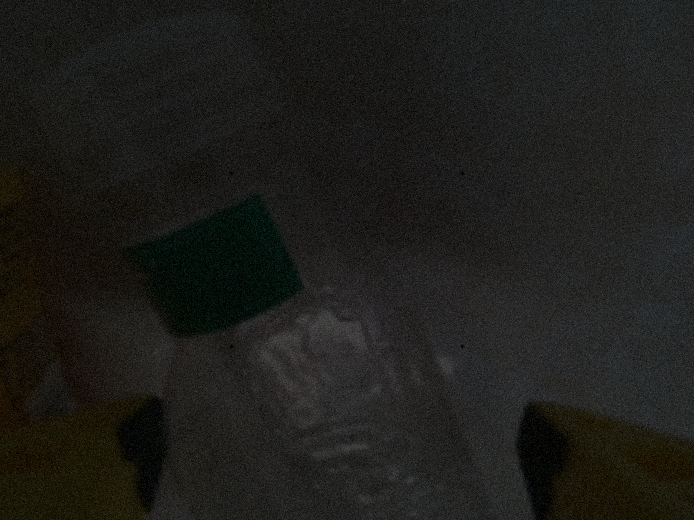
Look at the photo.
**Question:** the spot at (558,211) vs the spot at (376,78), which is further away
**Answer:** the spot at (558,211)

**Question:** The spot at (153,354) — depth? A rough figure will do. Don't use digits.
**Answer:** twelve centimetres

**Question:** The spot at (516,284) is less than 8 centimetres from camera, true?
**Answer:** no

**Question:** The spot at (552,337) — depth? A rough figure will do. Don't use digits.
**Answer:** fourteen centimetres

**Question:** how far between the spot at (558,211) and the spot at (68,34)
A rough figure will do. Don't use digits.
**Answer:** fourteen centimetres

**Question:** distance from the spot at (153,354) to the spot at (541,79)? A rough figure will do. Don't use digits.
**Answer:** thirteen centimetres

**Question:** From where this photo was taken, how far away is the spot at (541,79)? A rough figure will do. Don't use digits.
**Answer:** twelve centimetres

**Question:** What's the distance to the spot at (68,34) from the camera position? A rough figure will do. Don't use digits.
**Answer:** ten centimetres

